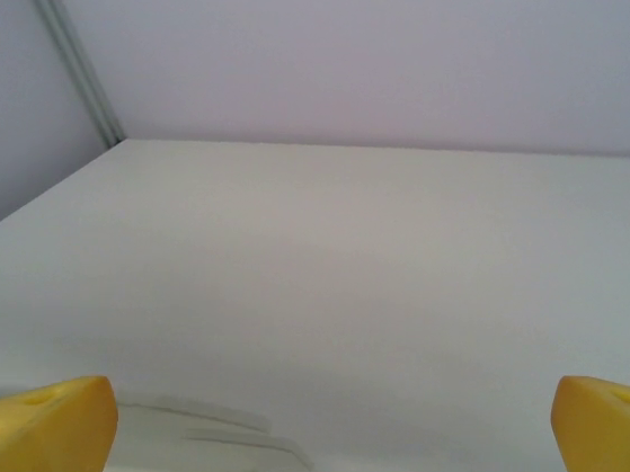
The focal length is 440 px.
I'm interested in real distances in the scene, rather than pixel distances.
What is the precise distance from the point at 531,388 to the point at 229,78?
2.086ft

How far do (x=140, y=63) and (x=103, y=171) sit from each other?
0.209m

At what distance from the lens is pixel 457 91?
588mm

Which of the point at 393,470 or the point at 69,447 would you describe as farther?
the point at 393,470

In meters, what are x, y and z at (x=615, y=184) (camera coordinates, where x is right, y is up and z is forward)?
(0.344, 0.059, 0.484)

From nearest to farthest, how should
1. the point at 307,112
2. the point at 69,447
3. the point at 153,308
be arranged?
1. the point at 69,447
2. the point at 153,308
3. the point at 307,112

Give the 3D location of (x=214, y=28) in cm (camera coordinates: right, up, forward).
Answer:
(-15.6, 32.3, 68.3)

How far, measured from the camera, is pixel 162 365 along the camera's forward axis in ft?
1.325

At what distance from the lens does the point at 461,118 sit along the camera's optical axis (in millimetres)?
610

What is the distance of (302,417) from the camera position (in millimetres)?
338

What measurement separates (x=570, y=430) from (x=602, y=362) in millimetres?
293

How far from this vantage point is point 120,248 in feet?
1.858

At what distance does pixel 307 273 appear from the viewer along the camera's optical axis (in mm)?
464

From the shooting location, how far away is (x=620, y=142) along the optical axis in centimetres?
54.0

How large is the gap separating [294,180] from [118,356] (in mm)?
316

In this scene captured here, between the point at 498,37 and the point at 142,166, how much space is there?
57.7 cm

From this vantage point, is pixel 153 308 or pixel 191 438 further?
pixel 153 308

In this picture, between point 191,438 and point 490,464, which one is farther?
point 191,438

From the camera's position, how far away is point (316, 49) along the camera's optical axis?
63.4cm

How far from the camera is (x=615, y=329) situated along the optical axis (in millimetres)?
341

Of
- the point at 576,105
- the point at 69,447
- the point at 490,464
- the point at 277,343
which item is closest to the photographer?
the point at 69,447

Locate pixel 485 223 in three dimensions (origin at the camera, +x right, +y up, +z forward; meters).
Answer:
(0.186, 0.014, 0.472)

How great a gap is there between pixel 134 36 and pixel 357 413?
728mm
